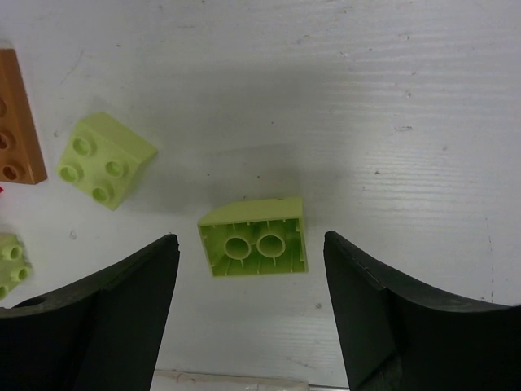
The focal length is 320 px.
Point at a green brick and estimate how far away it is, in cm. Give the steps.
Position in the image: (248, 236)
Edge pixels: (249, 201), (254, 273)
Size in pixels = sqrt((254 - 249)^2 + (273 - 201)^2) = 72 px
Real size ≈ 3.4 cm
Depth = focal length * real size / size in pixels = 320 * 3.4 / 72 = 15.1 cm
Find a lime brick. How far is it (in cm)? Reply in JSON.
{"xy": [15, 269], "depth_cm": 19.1}
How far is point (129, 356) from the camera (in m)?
0.094
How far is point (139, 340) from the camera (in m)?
0.101
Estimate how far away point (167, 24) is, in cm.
13.1
